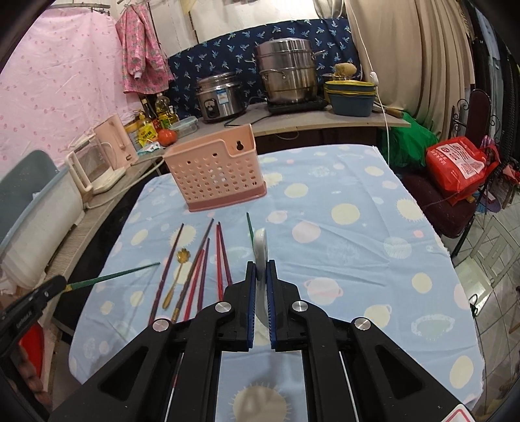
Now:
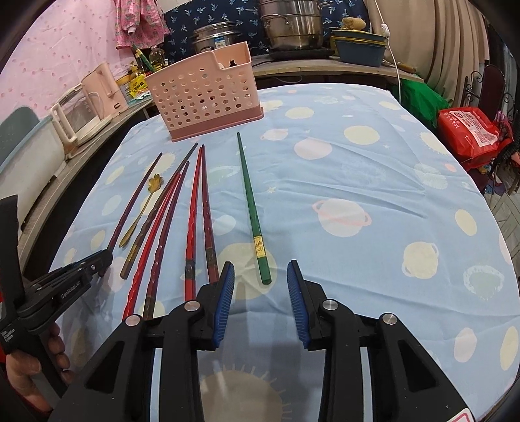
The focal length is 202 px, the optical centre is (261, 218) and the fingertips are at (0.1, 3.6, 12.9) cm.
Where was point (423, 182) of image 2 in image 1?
[389, 255]
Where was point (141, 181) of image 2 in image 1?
[170, 251]
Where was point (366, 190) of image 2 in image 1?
[342, 268]
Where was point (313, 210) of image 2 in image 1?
[304, 287]
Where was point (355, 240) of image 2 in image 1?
[330, 306]
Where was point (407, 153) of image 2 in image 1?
[381, 228]
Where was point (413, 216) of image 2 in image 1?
[375, 286]
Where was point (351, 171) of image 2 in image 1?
[333, 253]
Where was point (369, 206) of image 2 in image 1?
[343, 281]
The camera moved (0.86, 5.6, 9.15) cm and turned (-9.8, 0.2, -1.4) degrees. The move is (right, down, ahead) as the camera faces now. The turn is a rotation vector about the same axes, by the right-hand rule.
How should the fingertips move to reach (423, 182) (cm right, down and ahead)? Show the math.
Match in image 1: (389, 255)
Lens distortion: too large to triangulate
Depth ≈ 16.9 cm
Right of the camera ≈ 18.1 cm
Down from the camera ≈ -4.0 cm
From the fingertips = (right, down, depth) - fingertips = (18.1, -4.0, 16.9) - (0.1, 3.6, 12.9) = (18.0, -7.6, 4.0) cm
Would closing now pinch that exact spot? no
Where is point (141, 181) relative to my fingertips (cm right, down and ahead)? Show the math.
Match in image 1: (170, 251)
Lens distortion: too large to triangulate
Depth ≈ 28.1 cm
Right of the camera ≈ -19.4 cm
Down from the camera ≈ -6.0 cm
From the fingertips = (right, down, depth) - fingertips = (-19.4, -6.0, 28.1) - (0.1, 3.6, 12.9) = (-19.5, -9.6, 15.2) cm
Would closing now pinch that exact spot? no
